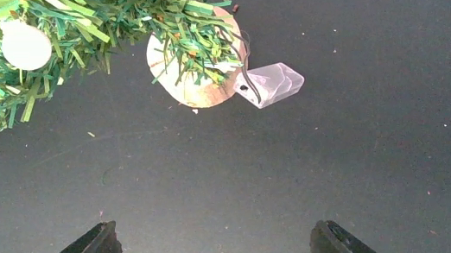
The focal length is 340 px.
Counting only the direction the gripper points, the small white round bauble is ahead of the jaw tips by 4.3 centimeters.
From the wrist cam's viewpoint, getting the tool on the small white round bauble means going up.
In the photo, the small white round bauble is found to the left of the gripper.
